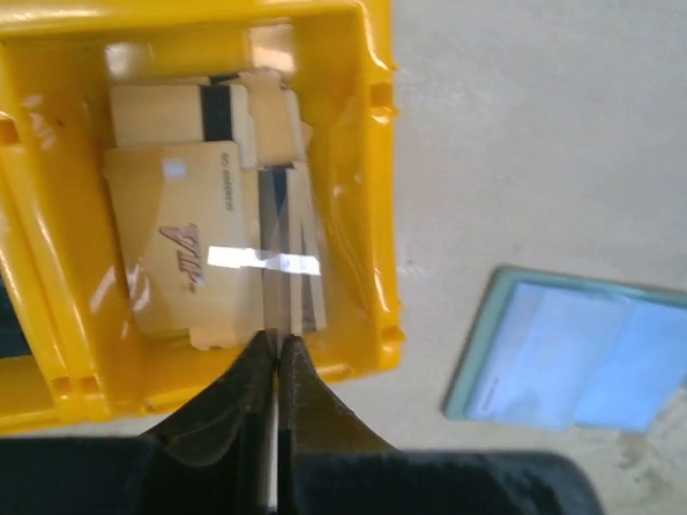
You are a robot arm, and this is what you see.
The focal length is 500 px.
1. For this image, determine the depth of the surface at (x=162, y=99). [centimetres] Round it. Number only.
19
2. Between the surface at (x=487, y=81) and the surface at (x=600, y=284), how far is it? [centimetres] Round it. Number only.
15
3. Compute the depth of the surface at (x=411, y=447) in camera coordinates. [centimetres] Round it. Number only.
33
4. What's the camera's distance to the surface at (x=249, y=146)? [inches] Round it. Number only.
8
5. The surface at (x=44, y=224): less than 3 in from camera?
nope
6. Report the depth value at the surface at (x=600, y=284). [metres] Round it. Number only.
0.31
